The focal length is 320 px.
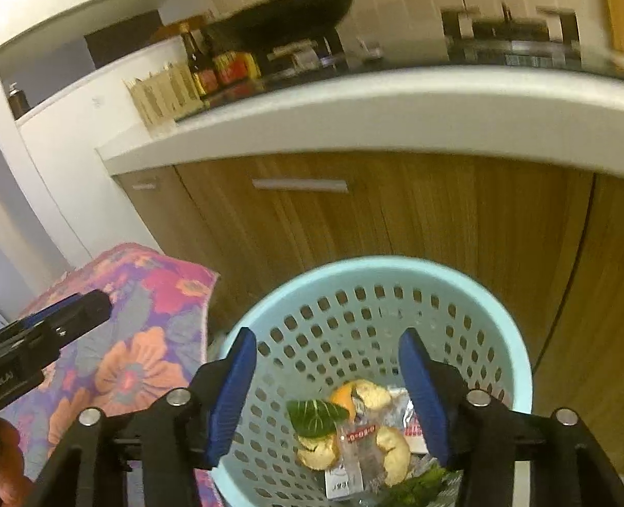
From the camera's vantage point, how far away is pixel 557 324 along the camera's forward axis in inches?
10.38

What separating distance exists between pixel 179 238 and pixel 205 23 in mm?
698

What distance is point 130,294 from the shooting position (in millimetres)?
312

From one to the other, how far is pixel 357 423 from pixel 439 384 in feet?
0.999

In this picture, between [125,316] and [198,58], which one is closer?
[125,316]

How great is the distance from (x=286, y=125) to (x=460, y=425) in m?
0.295

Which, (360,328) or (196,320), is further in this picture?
(360,328)

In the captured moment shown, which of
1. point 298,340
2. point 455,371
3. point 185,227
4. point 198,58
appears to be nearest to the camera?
point 455,371

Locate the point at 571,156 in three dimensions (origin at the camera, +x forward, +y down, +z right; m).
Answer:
(0.155, -0.068, 0.175)

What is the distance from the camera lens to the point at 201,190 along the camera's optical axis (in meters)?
0.518

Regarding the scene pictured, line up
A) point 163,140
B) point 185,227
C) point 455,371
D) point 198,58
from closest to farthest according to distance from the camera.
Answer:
point 455,371 < point 163,140 < point 185,227 < point 198,58

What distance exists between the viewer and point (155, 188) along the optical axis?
63.0cm

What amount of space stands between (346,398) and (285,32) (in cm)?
61.0

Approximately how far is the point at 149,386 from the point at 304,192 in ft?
0.873

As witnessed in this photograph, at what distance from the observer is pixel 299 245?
0.457 m

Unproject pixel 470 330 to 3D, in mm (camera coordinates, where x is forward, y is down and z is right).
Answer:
(259, 71, 144)

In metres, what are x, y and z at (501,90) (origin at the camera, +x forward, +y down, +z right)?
(0.162, -0.109, 0.123)

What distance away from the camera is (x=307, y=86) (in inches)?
13.26

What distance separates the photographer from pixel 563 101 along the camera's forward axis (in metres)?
0.135

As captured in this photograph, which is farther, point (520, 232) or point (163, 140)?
point (163, 140)

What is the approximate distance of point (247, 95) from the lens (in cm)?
42.3

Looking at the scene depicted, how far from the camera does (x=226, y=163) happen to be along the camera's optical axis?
421 millimetres

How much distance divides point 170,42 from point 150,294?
35.92 inches
